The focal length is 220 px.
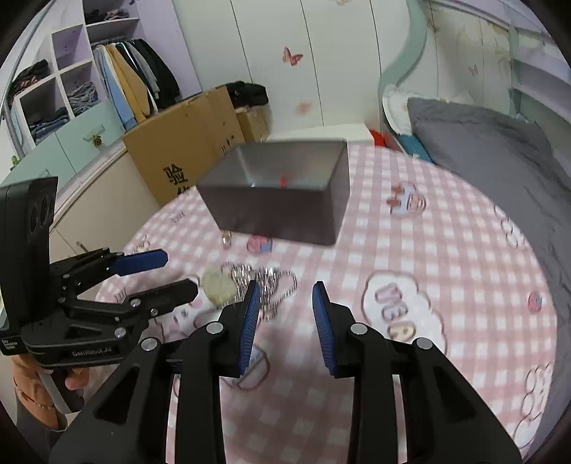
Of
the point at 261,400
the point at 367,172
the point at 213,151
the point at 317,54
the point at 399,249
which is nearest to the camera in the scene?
the point at 261,400

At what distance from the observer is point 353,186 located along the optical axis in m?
0.26

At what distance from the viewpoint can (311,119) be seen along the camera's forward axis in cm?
127.2

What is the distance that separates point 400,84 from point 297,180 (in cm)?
127.6

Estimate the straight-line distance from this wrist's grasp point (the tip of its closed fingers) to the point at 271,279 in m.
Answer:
0.07

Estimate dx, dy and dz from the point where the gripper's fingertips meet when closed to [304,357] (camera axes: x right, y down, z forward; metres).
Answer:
(0.013, 0.052, 0.008)

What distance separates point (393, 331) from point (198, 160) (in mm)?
856

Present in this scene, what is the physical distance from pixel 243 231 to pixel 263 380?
0.15 metres

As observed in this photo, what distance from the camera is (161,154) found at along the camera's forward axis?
77.7cm

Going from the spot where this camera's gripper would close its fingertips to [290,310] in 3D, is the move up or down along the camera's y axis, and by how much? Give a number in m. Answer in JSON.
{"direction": "down", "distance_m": 0.025}

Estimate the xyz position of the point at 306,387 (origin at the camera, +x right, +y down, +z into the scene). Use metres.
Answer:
(0.014, 0.104, 0.121)

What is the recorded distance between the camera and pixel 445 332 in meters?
0.12

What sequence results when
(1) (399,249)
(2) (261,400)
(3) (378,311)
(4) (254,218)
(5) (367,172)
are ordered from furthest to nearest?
(5) (367,172), (4) (254,218), (1) (399,249), (3) (378,311), (2) (261,400)

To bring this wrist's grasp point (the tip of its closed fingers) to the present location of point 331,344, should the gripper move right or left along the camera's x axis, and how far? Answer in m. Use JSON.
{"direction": "right", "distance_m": 0.017}

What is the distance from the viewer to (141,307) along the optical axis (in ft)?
0.35

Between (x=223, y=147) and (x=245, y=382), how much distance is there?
86.0cm

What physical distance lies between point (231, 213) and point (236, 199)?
2.5cm

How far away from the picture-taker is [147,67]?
0.81 metres

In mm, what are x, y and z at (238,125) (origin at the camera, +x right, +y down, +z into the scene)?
(-223, -521, 976)

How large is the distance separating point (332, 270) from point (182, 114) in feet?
2.48

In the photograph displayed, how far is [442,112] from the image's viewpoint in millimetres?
777

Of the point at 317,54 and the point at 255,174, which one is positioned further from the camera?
the point at 317,54

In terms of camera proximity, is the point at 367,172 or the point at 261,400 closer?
the point at 261,400

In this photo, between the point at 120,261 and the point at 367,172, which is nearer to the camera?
the point at 120,261

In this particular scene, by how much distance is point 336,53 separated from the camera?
92.9 cm

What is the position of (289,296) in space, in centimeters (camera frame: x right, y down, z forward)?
(0.4, 5.2, 17.7)

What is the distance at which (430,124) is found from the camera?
0.77 metres
